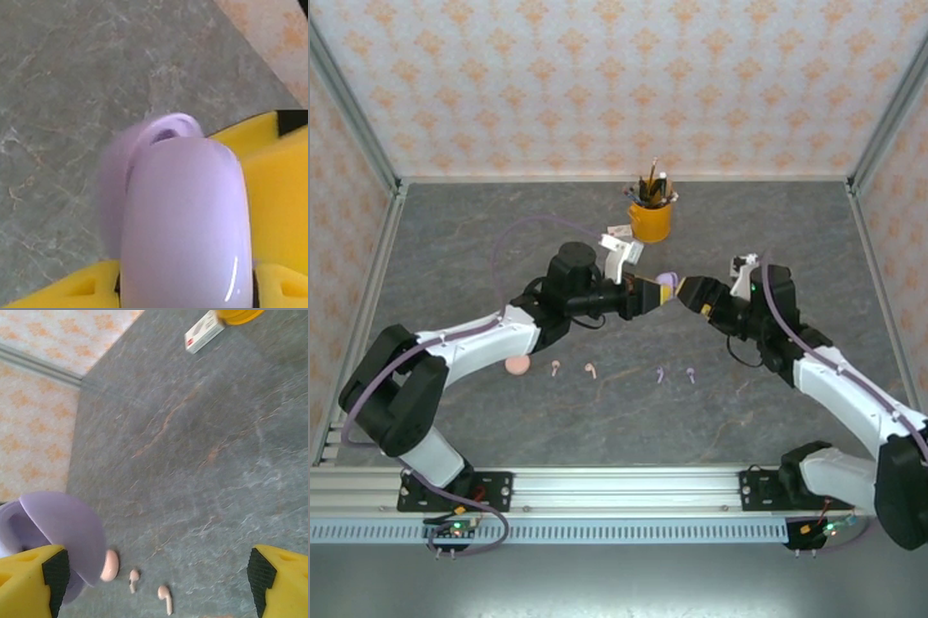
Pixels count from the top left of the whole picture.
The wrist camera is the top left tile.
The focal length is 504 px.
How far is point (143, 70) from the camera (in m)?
0.438
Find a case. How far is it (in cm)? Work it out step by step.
Location: (184, 258)
Edges: (121, 269), (250, 257)
Apparent size = sqrt((250 - 121)**2 + (269 - 257)**2) = 130 px
Actual size ~ 1.9 cm
Distance from the camera = focal length * actual size / apparent size = 504 * 1.9 / 130 = 7.4 cm
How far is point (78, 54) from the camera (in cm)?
39.4
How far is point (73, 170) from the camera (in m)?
0.332
